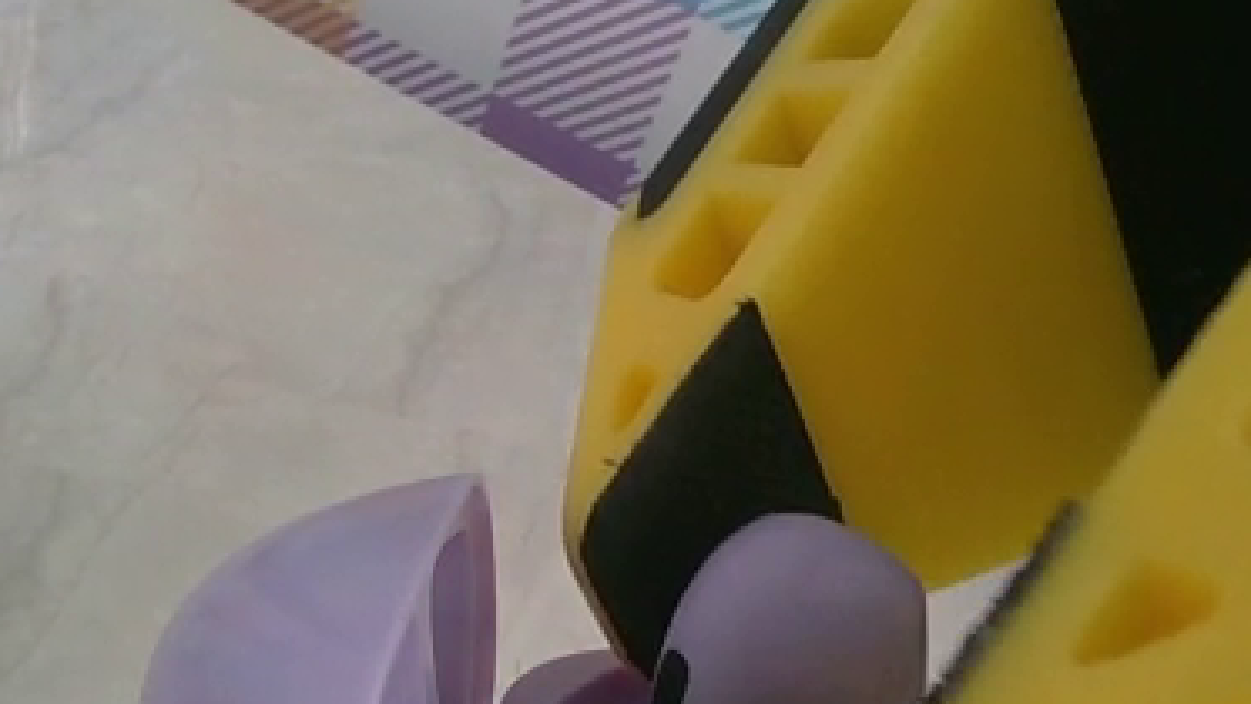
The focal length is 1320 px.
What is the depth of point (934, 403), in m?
0.11
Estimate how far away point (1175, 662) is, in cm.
5.5
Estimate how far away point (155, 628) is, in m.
0.36
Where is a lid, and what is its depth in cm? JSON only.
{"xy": [316, 698], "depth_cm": 6.5}
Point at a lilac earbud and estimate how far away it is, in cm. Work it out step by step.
Location: (793, 638)
Edges: (652, 701), (912, 577)
Size in the image = √((912 − 652)² + (701 − 577)²) = 288 px
Real size ≈ 1.8 cm
Depth = focal length × real size ÷ size in the image = 1320 × 1.8 ÷ 288 = 8.2 cm
